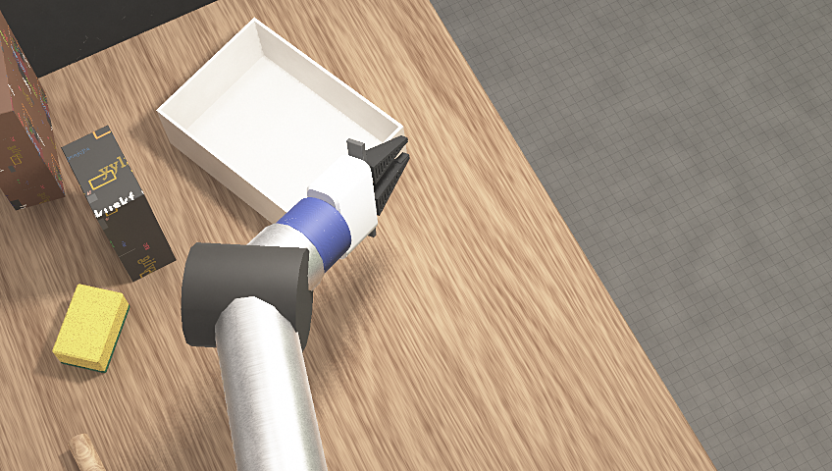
(1) How far is the box at (119, 203) to the spot at pixel (246, 44) in centimeters? Tell me briefly.
Solution: Around 33 centimetres, point to point.
(2) How distant is the bin at (269, 120) from the spot at pixel (10, 103) in centimeters? Answer in a sentence.
Solution: The distance is about 34 centimetres.
(3) What depth does the camera see the box at (119, 203) at in centimeters? Answer in a sentence.
Solution: It's about 160 centimetres away.
(4) distance from camera to the bin at (269, 120) in centimeters? Tell me briefly.
Solution: Roughly 184 centimetres.
(5) how far away is the spot at pixel (10, 103) from the camera in this shot
Give it in centimeters. Tell me briefly.
Solution: Approximately 162 centimetres.
(6) Distance of the spot at pixel (618, 227) relative to the sponge at (91, 328) in centimeters? Tell me briefly.
Solution: roughly 121 centimetres
(7) I need to know if the sponge at (91, 328) is closer than 80 centimetres to the camera. Yes or no?
Solution: no
